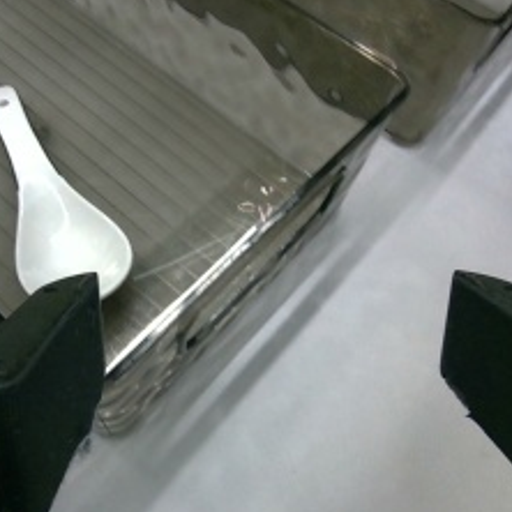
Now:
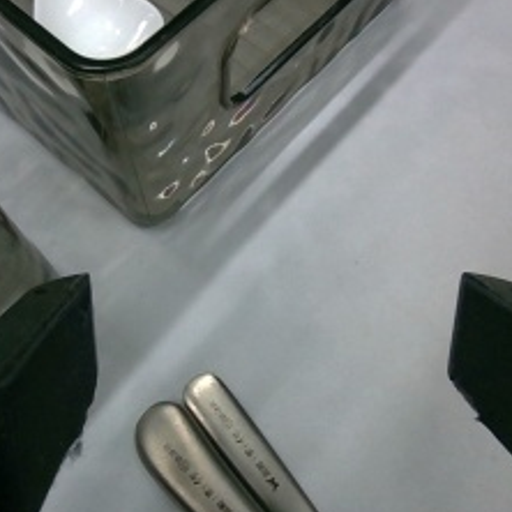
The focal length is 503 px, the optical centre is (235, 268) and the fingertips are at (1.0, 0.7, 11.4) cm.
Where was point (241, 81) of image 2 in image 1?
[196, 330]
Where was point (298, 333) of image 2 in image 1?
out of view
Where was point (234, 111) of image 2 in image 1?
[189, 348]
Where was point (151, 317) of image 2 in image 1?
out of view
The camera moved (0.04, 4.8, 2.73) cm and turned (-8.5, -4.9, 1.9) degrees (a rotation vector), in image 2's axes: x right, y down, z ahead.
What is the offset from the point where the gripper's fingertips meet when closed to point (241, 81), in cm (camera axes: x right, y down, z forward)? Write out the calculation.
Match in image 1: (196, 330)
Lens distortion: small
Corrected for the turn = (196, 330) rotated by (8.5, 4.9, -1.9) degrees = (240, 255)
Shift in y = 255 - 81 = 174 px
Pixels from centre = 255 - 268 = -13 px
Depth = (focal length × move down - pixels from centre × move ahead) / shift = (503 × 4.8 - (-13) × 2.73) / 174 = (2414.4 - (-35.49)) / 174 = 2449.89 / 174 = 14.1 cm
Right of the camera = (x - centre x) × depth / focal length = (241 - 235) × 14.1 / 503 = 0.2 cm
Down from the camera = (y - centre y) × depth / focal length = (81 - 268) × 14.1 / 503 = -5.2 cm
From the fingertips = (right, down, depth) - fingertips = (0.2, -5.2, 14.1) - (1.0, 0.7, 11.4) = (-0.8, -5.9, 2.7) cm
Would the fingertips close on that exact spot? no
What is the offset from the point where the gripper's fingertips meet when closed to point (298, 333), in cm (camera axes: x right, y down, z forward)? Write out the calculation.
Match in image 1: out of view, so can't triangulate
Depth ≈ 15.5 cm
Right of the camera = (x - centre x) × depth / focal length = (298 - 235) × 15.5 / 503 = 1.9 cm
Down from the camera = (y - centre y) × depth / focal length = (333 - 268) × 15.5 / 503 = 2.0 cm
From the fingertips = (right, down, depth) - fingertips = (1.9, 2.0, 15.5) - (1.0, 0.7, 11.4) = (0.9, 1.3, 4.1) cm
Would the fingertips close on that exact spot? no
